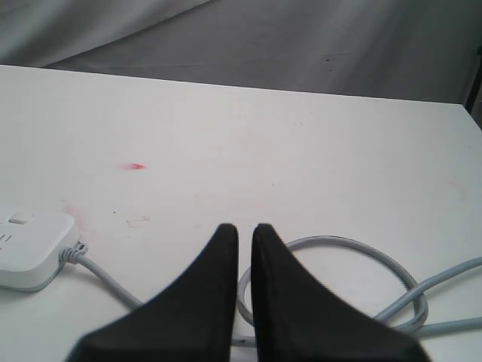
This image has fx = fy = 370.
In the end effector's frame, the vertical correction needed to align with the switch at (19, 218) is 3.5 in down.
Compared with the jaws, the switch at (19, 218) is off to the left.
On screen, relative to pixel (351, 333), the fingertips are higher.
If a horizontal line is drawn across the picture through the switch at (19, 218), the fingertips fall below it.
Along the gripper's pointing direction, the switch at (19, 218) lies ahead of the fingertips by 8.0 in.
